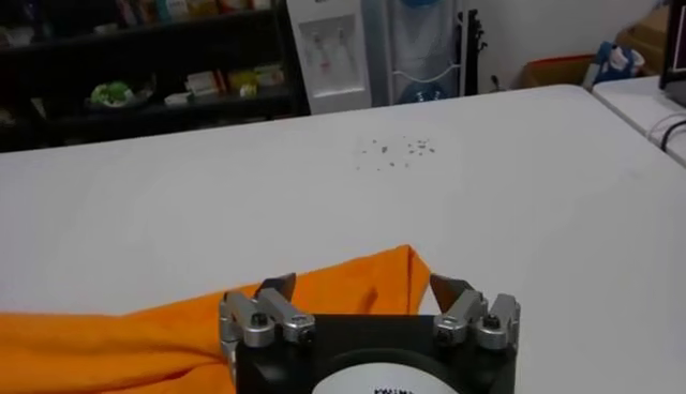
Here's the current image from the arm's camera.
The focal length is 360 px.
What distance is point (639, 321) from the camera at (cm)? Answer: Roughly 27.3 centimeters
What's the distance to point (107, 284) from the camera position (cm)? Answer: Roughly 39.8 centimeters
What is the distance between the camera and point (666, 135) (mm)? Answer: Roughly 438 millimeters
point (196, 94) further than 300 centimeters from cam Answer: No
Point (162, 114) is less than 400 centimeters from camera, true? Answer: Yes
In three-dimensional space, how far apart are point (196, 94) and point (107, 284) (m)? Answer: Roughly 1.731 meters
